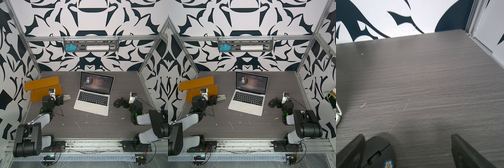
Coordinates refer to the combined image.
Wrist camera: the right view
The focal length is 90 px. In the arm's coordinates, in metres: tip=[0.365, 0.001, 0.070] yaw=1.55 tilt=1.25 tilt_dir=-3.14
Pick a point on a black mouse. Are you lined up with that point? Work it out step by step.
Black mouse: pixel (380, 151)
Spot straight below the gripper: (412, 153)
Offset right in the picture ≈ -0.047 m
Offset up in the picture ≈ 0.001 m
Picture right, in the arm's axes = (cos(yaw), sin(yaw)) = (cos(1.55), sin(1.55)) = (0.021, 1.000)
Picture up, in the arm's axes = (-sin(yaw), cos(yaw)) = (-1.000, 0.021)
Move = offset right * picture right + offset up * picture up = -0.047 * (0.021, 1.000) + 0.001 * (-1.000, 0.021) = (-0.002, -0.047) m
New position = tip + move = (0.365, 0.001) + (-0.002, -0.047) = (0.363, -0.046) m
Distance to move = sqrt((-0.002)^2 + (-0.047)^2) = 0.047 m
Lined up (within 0.02 m)? 0.047 >= 0.02, so no
